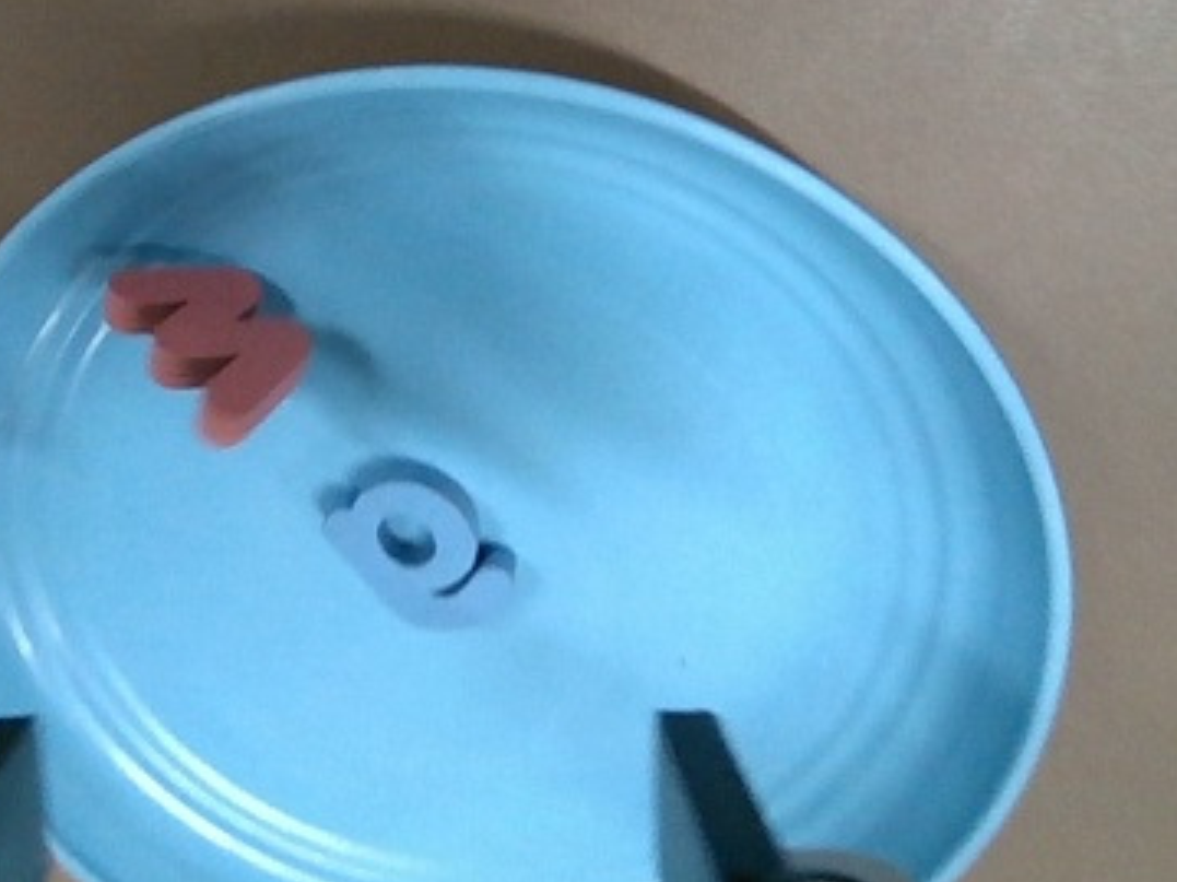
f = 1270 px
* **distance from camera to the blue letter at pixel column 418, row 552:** 22.5 centimeters
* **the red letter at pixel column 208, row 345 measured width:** 3.2 centimeters
